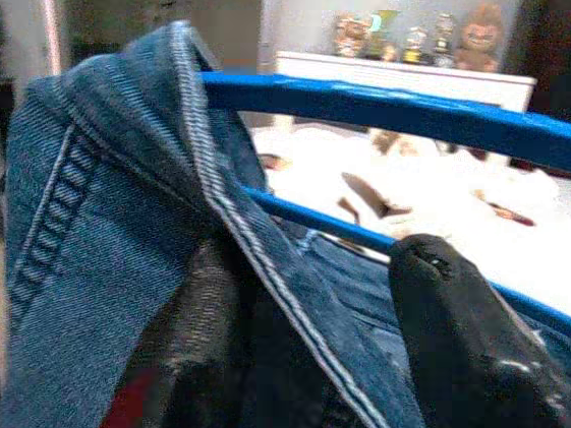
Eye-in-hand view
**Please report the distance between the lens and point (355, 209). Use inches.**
13.4

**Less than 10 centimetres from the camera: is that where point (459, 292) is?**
yes

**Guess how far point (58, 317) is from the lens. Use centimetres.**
10.5

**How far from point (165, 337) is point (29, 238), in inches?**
2.6

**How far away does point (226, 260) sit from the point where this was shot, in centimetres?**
7.9

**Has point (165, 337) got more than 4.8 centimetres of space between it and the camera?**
yes

